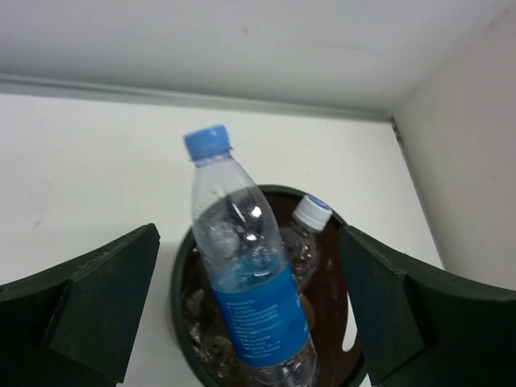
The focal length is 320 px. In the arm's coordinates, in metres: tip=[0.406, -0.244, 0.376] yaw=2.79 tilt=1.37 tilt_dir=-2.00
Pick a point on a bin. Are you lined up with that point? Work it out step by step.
Bin: pixel (178, 284)
Spot straight below the gripper: (158, 317)
Gap right in the image ≈ -0.010 m (measured in the arm's xy plane; from this camera angle, the point appears right of the landing spot)
Gap up in the image ≈ 0.002 m
Image right, in the arm's axes = (cos(yaw), sin(yaw)) = (cos(2.79), sin(2.79)) = (-0.939, 0.344)
Image up, in the arm's axes = (-sin(yaw), cos(yaw)) = (-0.344, -0.939)
Move = gap right · image right + gap up · image up = -0.010 · (-0.939, 0.344) + 0.002 · (-0.344, -0.939) = (0.009, -0.005) m
Target = tip + move = (0.406, -0.244) + (0.009, -0.005) = (0.415, -0.249) m
Distance to move = √(0.009² + (-0.005)²) = 0.010 m
Lined up (within 0.02 m)? 0.010 < 0.02, so yes
